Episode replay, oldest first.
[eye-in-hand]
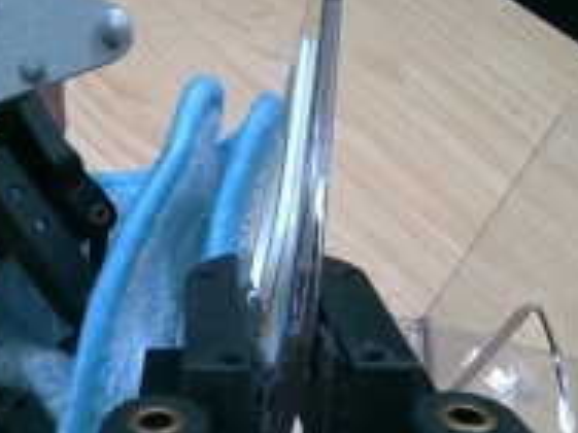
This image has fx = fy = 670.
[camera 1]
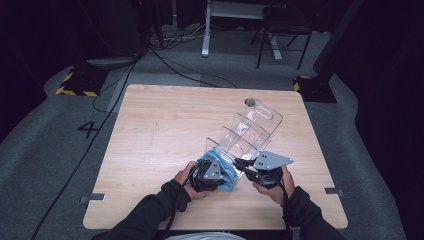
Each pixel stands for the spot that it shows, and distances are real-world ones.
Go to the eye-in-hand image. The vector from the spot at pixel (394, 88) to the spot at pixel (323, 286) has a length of 341 mm.
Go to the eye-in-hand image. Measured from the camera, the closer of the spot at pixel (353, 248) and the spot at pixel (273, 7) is the spot at pixel (353, 248).
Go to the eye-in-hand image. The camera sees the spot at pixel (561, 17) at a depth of 1599 mm.
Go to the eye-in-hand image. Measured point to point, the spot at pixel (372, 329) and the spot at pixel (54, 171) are 109 mm apart.
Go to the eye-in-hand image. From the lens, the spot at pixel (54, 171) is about 164 mm away.
